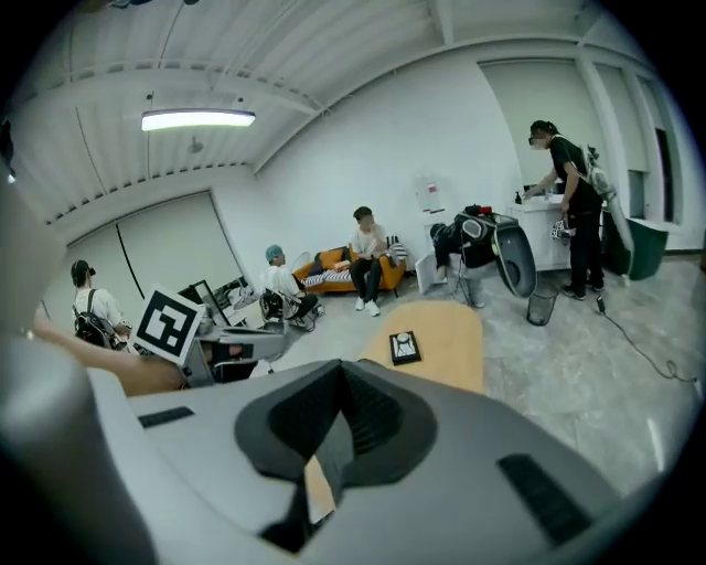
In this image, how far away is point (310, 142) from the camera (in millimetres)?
1988

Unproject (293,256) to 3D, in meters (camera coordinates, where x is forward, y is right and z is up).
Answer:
(3.194, -1.058, 0.525)

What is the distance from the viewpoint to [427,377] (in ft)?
1.625

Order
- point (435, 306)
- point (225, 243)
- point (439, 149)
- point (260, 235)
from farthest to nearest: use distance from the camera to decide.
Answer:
point (260, 235), point (225, 243), point (439, 149), point (435, 306)

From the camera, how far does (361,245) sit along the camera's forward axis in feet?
6.614

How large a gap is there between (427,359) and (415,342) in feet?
0.287

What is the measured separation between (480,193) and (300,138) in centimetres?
254.8

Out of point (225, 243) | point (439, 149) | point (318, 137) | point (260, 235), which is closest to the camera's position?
point (439, 149)

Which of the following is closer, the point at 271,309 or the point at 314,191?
the point at 271,309

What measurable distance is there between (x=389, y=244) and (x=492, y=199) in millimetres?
1306

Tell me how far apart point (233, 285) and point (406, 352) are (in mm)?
3149

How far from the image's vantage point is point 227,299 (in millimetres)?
2597

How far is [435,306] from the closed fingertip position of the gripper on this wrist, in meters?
0.868

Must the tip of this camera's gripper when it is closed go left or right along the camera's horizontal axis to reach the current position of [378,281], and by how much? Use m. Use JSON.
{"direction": "right", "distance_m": 0.341}

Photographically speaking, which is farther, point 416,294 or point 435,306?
point 416,294

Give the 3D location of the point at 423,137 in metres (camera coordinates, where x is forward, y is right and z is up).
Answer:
(1.381, 0.826, 1.591)

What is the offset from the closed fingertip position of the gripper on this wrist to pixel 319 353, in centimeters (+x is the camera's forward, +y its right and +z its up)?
(131.2, -24.4, -58.2)

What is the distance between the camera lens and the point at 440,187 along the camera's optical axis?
1.554m

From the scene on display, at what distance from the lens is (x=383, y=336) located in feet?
2.534

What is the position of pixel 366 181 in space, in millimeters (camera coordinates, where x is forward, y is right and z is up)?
(1922, 248, 1294)

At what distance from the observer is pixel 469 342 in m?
0.546

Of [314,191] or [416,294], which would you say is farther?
[314,191]

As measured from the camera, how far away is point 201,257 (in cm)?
221.7

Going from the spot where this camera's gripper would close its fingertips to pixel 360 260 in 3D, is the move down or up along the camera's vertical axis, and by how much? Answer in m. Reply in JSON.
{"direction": "up", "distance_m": 0.312}

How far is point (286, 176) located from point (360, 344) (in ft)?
9.239

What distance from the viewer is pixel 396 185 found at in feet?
5.847

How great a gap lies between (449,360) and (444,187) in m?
1.824
